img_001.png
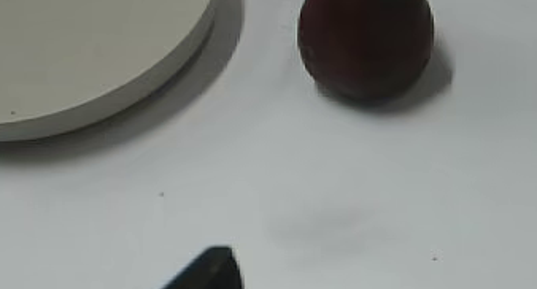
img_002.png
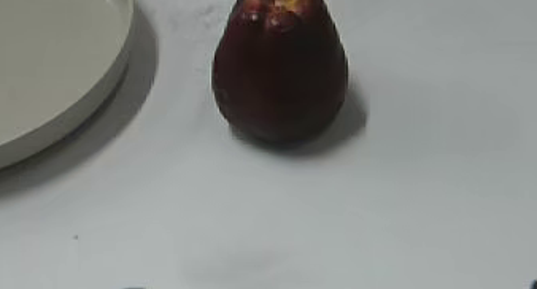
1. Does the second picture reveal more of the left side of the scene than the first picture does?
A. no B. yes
A.
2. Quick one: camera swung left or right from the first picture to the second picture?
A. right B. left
A.
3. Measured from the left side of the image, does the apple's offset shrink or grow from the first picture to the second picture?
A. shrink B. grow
A.
